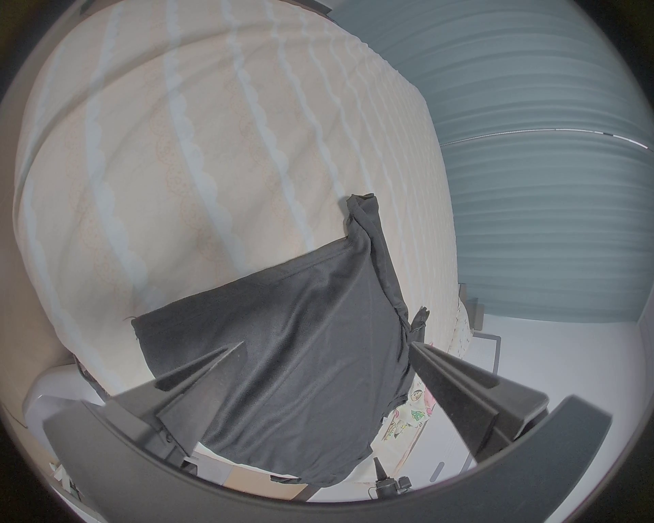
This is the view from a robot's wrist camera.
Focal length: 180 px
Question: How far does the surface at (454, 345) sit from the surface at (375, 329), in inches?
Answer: 46.8 inches

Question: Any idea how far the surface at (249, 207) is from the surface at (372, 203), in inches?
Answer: 6.5 inches

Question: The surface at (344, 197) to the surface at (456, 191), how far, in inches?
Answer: 57.6 inches

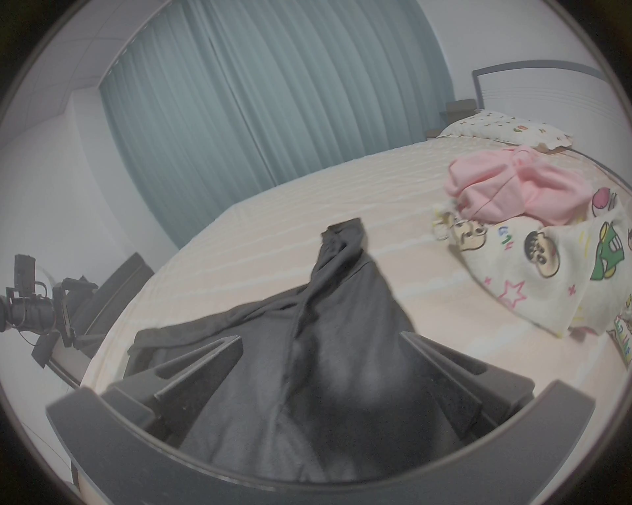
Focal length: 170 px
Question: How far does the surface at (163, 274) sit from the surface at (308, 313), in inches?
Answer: 28.0 inches

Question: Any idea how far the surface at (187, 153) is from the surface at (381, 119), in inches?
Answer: 68.0 inches

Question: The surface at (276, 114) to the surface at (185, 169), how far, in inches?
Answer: 41.1 inches

